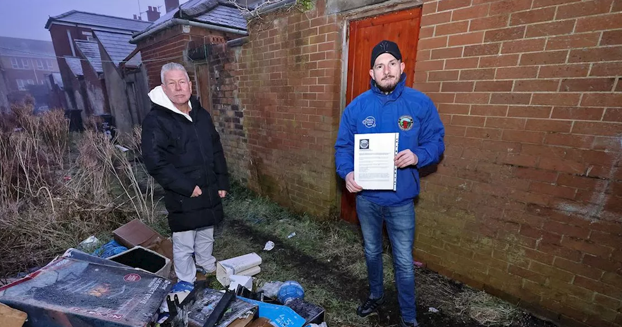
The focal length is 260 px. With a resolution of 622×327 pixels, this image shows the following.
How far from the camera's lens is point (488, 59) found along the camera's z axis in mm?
2207

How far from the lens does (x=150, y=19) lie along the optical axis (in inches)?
1220

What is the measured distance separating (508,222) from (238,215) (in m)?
3.58

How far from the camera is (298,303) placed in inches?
88.2

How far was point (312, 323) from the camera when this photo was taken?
6.86 feet

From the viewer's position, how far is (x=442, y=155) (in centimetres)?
257

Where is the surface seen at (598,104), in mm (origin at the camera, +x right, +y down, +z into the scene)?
(1969, -406, 1870)

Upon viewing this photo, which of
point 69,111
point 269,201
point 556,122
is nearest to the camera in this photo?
point 556,122

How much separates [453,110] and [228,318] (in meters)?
2.57

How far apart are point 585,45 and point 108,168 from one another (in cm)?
576

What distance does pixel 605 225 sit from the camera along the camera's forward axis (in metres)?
1.97

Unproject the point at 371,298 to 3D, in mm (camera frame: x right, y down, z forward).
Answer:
(551, 1259, 2439)

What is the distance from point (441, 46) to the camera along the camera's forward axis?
7.94 feet

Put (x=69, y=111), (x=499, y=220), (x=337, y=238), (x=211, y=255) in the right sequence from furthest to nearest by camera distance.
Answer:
(x=69, y=111)
(x=337, y=238)
(x=211, y=255)
(x=499, y=220)

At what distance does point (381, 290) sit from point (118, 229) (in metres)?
3.14

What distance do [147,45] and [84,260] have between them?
600 centimetres

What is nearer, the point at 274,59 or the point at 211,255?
the point at 211,255

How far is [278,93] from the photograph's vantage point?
13.0ft

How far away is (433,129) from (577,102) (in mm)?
992

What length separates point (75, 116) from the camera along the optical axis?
41.1 ft

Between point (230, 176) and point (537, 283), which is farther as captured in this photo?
point (230, 176)

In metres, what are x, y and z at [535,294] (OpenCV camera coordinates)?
(1.94, 1.14, 2.34)

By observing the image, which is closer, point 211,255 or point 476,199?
point 476,199
